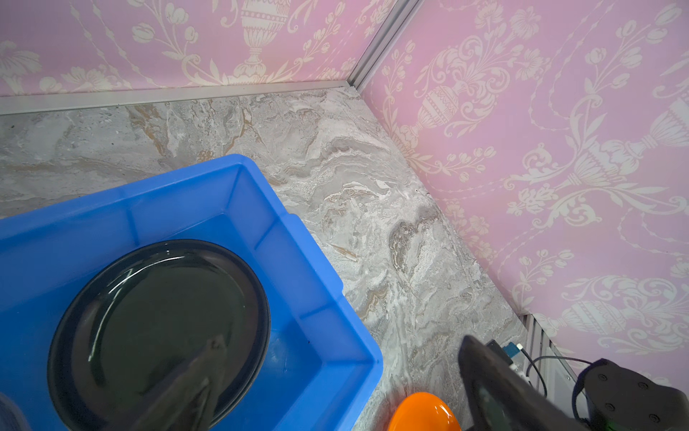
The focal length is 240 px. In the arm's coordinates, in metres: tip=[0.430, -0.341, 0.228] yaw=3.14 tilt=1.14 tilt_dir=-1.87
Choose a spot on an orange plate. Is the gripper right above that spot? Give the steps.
Orange plate: pixel (422, 413)
Where the gripper would land: (241, 368)
Gap right in the image ≈ 0.253 m
Gap up in the image ≈ -0.044 m
Image right, in the arm's axes = (cos(yaw), sin(yaw)) = (cos(3.14), sin(3.14)) = (-1.000, 0.002)
Image up, in the arm's axes = (-sin(yaw), cos(yaw)) = (-0.002, -1.000)
Move = gap right × image right + gap up × image up = 0.253 × (-1.000, 0.002) + (-0.044) × (-0.002, -1.000) = (-0.253, 0.045) m
Goal = tip + move = (0.430, -0.341) + (-0.253, 0.045) = (0.177, -0.296) m
Distance to move = √((-0.253)² + 0.045²) = 0.257 m
Lined up (within 0.02 m)? 0.257 ≥ 0.02, so no
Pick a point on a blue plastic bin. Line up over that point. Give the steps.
Blue plastic bin: pixel (214, 201)
Where the gripper would land: (241, 368)
Gap right in the image ≈ -0.063 m
Gap up in the image ≈ 0.145 m
Image right, in the arm's axes = (cos(yaw), sin(yaw)) = (cos(3.14), sin(3.14)) = (-1.000, 0.002)
Image up, in the arm's axes = (-sin(yaw), cos(yaw)) = (-0.002, -1.000)
Move = gap right × image right + gap up × image up = -0.063 × (-1.000, 0.002) + 0.145 × (-0.002, -1.000) = (0.063, -0.145) m
Goal = tip + move = (0.430, -0.341) + (0.063, -0.145) = (0.493, -0.486) m
Distance to move = √(0.063² + (-0.145)²) = 0.158 m
Already lined up (within 0.02 m)? 0.158 ≥ 0.02, so no
